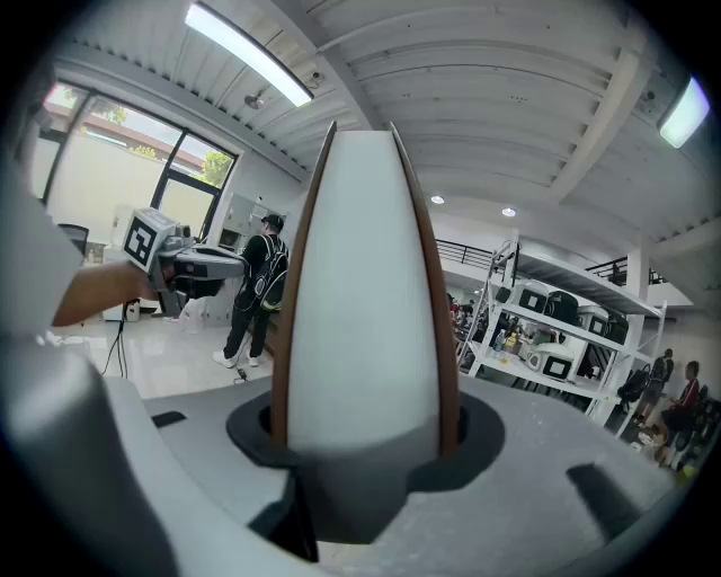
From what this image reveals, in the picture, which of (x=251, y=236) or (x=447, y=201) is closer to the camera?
(x=251, y=236)

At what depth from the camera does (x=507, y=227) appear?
572.0 centimetres

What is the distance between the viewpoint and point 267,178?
2.375 meters

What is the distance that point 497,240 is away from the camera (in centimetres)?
595.9

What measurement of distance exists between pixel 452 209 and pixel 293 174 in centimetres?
690.6

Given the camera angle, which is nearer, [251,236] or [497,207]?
[251,236]

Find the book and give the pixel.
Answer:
[361,283]

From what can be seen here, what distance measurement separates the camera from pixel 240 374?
1.420 meters

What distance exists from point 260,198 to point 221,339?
204.1cm

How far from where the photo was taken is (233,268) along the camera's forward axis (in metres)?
0.223

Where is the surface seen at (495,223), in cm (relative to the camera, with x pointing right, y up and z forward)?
(564.5, 254.2, 599.8)

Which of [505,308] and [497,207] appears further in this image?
[497,207]

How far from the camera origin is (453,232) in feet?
22.806

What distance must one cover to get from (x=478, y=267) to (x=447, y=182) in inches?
239.43

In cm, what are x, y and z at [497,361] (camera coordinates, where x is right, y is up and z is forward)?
(100.5, -58.7, 101.3)

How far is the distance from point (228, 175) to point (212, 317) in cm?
220.7

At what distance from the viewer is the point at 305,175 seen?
2.893 m

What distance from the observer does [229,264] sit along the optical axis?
0.706 feet
